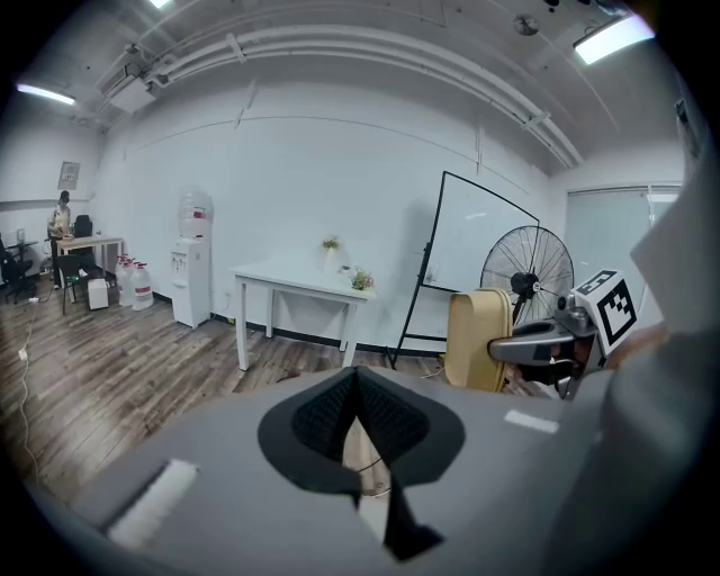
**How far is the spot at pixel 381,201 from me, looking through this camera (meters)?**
Roughly 1.388 m from the viewpoint.

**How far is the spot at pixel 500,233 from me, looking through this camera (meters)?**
Roughly 1.196 m from the viewpoint.

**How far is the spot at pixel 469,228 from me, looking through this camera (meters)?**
Roughly 1.179 m from the viewpoint.

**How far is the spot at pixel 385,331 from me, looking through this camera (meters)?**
Roughly 1.662 m from the viewpoint.

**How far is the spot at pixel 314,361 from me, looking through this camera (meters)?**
Roughly 1.390 m from the viewpoint.

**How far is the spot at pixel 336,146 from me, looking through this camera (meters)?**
Roughly 1.260 m from the viewpoint.

